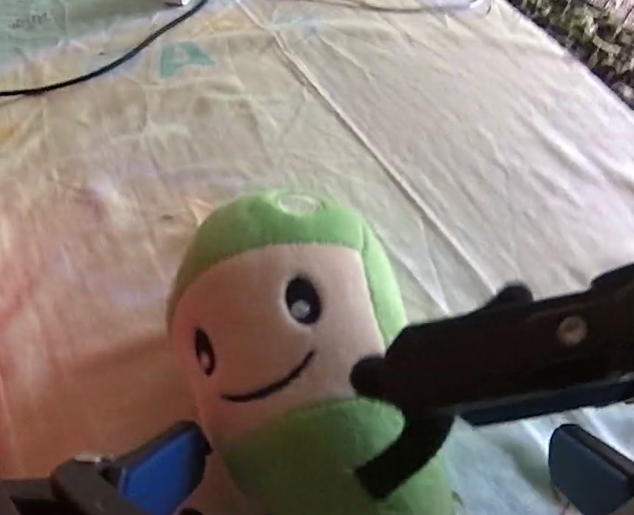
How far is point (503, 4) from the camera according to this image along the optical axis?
415 mm

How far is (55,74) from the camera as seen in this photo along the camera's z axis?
0.311m

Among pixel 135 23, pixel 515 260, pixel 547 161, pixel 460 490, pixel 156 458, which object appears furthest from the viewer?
pixel 135 23

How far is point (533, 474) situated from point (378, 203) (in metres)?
0.141

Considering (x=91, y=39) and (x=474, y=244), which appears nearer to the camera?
(x=474, y=244)

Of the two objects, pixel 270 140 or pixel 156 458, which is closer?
pixel 156 458

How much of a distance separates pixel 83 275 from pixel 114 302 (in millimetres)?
22

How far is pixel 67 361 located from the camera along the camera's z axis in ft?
0.660

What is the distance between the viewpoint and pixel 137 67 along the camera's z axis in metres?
0.316

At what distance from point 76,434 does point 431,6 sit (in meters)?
0.376

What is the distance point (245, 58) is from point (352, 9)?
103mm

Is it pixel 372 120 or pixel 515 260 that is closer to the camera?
pixel 515 260

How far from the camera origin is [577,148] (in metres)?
0.304

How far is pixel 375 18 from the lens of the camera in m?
0.370

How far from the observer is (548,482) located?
182 mm

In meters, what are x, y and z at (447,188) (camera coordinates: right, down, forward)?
(0.065, -0.035, 0.272)

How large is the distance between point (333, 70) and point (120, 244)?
16.8 centimetres

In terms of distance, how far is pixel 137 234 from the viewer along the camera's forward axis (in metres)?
0.241

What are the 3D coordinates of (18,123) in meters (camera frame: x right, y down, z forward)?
(-0.175, -0.080, 0.283)

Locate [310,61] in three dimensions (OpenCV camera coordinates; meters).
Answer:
(-0.006, -0.121, 0.328)

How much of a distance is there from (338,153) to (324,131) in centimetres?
1.8

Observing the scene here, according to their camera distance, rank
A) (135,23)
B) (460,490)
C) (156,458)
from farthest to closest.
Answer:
(135,23) → (460,490) → (156,458)

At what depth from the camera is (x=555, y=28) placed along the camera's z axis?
59.8cm
